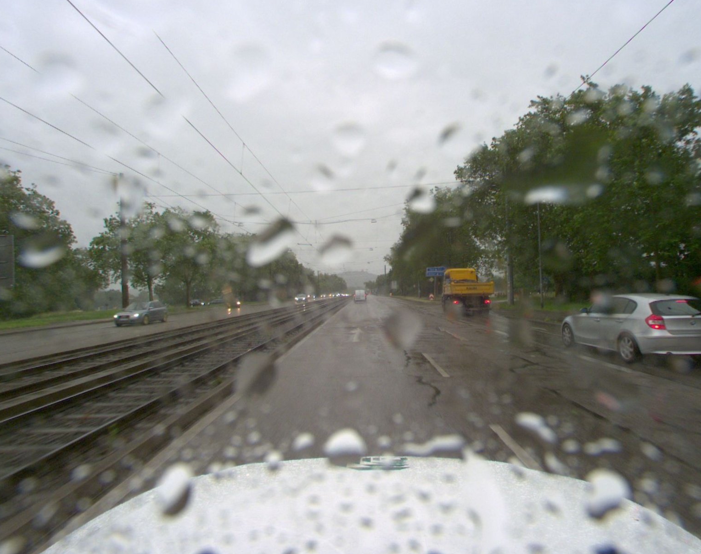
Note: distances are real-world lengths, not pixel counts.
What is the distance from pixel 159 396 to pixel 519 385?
602cm

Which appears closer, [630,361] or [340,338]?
[630,361]

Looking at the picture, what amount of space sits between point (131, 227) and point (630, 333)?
170ft

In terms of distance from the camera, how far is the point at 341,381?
7.66 metres

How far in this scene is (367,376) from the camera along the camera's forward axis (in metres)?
8.04

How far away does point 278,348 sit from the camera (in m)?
12.6

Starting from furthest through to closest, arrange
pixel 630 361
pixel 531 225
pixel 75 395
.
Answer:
pixel 531 225 → pixel 630 361 → pixel 75 395

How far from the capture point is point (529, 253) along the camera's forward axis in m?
33.7

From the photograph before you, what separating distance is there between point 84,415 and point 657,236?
25.1 meters

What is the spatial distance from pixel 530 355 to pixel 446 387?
4117mm

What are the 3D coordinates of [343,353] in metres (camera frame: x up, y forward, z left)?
(-1.90, 11.19, 0.17)

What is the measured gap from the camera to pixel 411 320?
22.6 m

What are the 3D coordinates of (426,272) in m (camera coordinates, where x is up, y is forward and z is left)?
(0.50, 57.10, -9.94)

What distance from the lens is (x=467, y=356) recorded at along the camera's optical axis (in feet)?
33.2

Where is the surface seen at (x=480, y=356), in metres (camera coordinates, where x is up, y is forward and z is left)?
(-1.80, 9.94, -2.96)

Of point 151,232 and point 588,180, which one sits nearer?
point 588,180

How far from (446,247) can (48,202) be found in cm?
4839

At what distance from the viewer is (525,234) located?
109 feet

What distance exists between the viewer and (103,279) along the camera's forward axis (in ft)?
168

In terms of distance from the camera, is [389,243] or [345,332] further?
[389,243]

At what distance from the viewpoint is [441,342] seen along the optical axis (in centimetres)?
1303

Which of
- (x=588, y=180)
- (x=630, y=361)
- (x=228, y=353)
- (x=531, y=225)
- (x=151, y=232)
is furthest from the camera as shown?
(x=151, y=232)

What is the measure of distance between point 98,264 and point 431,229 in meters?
40.2
